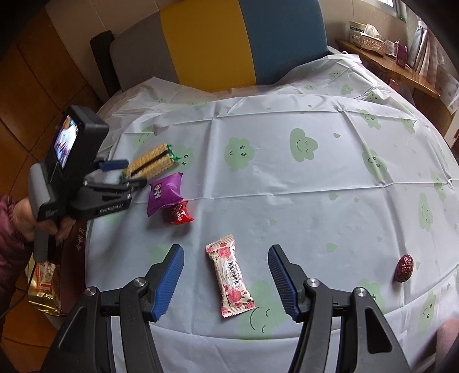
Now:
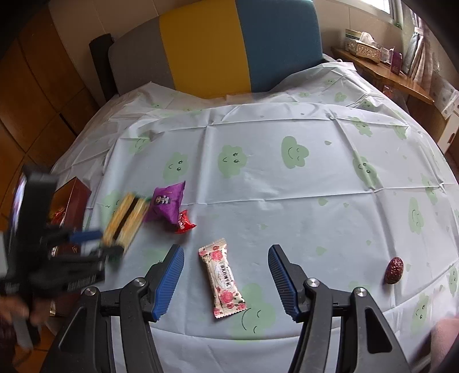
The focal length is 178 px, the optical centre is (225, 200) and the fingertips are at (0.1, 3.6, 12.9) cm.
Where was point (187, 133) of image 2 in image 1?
[192, 126]
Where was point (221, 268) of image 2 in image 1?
[229, 266]
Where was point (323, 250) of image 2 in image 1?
[334, 246]
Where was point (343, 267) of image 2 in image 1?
[354, 264]
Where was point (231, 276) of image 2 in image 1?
[239, 274]
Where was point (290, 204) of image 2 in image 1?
[300, 198]
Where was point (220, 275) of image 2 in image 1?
[228, 272]
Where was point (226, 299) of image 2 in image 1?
[234, 298]
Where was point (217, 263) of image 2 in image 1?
[224, 260]
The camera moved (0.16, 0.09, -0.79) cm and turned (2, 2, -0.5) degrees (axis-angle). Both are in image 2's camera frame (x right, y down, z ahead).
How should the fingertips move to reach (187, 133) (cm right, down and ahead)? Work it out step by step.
In image 1: (192, 126)
Lens distortion: small
With the camera's turn undone = (192, 126) rotated by (-2, -2, 0.5) degrees = (187, 132)
Shift in y = 132 − 133 = -1 px, too small to triangulate
Depth by eye ≈ 31.7 cm
Right of the camera ≈ -7.2 cm
Down from the camera ≈ -12.9 cm
Offset = (right, down, depth) − fingertips = (-7.2, -12.9, 31.7) − (0.1, 3.6, 12.9) = (-7.3, -16.5, 18.8) cm
Between the fingers? no
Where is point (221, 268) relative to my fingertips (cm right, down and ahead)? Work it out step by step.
In image 1: (229, 266)
Lens distortion: small
With the camera's turn undone = (229, 266) rotated by (-2, -2, 0.5) degrees = (222, 273)
Shift in y = 273 − 268 = 5 px, too small to triangulate
Depth by eye ≈ 17.5 cm
Right of the camera ≈ -0.4 cm
Down from the camera ≈ 7.0 cm
Offset = (right, down, depth) − fingertips = (-0.4, 7.0, 17.5) − (0.1, 3.6, 12.9) = (-0.5, 3.4, 4.6) cm
Between the fingers? no
